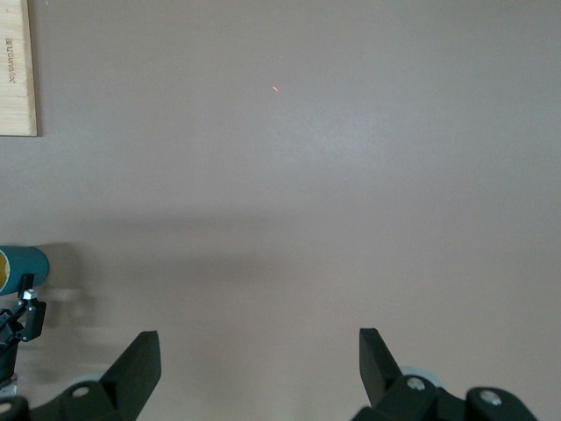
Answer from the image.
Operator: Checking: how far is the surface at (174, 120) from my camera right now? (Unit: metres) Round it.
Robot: 0.59 m
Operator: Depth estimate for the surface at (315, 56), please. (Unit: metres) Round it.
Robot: 0.57 m
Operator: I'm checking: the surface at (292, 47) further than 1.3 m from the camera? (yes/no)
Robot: no
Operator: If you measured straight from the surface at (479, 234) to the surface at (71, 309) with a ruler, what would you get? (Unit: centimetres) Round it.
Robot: 77 cm
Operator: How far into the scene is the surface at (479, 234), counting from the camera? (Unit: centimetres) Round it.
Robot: 61 cm
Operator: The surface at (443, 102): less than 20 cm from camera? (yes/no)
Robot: no
